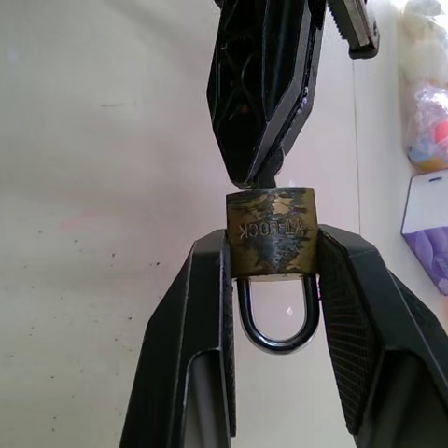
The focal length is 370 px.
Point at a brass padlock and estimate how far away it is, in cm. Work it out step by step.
Pixel: (273, 221)
Endpoints: (227, 234), (317, 230)
Size in the image = √((317 − 227)² + (234 − 230)²) = 90 px
True size ≈ 2.3 cm
Depth = focal length × true size ÷ size in the image = 370 × 2.3 ÷ 90 = 9.5 cm
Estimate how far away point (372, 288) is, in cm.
6.6
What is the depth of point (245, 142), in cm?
10.8
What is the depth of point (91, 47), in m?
0.182
